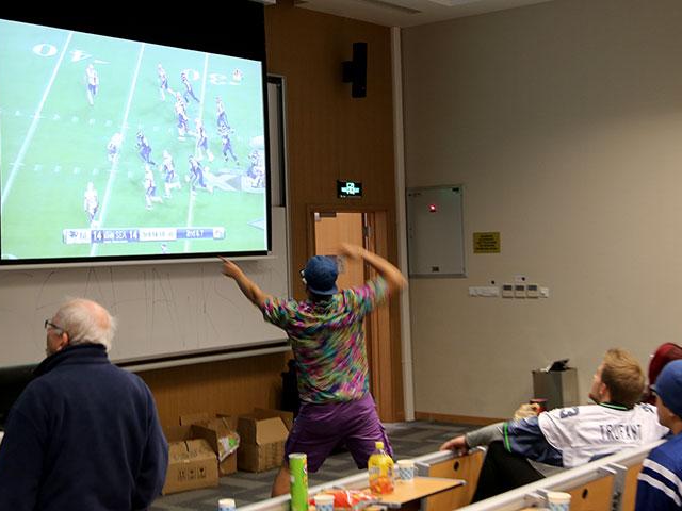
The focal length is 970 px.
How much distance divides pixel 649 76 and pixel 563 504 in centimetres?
549

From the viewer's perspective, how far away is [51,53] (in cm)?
591

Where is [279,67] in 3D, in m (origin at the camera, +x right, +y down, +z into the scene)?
(-0.49, -1.50, 7.73)

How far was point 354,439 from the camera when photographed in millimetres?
4457

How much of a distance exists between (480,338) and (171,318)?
303 cm

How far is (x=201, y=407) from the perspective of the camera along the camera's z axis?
709 cm

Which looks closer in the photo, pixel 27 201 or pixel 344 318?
pixel 344 318

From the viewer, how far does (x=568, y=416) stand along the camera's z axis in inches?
146

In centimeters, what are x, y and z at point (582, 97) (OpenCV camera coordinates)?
(199, -130, 789)

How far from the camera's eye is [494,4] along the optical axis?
26.7 ft

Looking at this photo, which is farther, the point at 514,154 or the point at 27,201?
the point at 514,154

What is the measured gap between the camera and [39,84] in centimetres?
584

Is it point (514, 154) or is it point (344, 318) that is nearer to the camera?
point (344, 318)

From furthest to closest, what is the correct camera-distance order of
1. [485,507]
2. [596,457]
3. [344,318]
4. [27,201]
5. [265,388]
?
[265,388] → [27,201] → [344,318] → [596,457] → [485,507]

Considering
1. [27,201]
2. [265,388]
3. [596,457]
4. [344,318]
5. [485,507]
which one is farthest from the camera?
[265,388]

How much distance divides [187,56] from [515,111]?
9.76ft

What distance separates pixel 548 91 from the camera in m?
8.06

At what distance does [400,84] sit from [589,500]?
6150 millimetres

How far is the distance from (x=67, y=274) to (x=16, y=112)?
41.4 inches

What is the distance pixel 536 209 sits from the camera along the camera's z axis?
8.17 meters

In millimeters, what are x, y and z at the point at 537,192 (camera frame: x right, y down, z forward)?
(1672, -539, 8160)

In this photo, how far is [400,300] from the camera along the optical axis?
8.84 metres

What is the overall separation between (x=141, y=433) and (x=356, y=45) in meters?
5.82
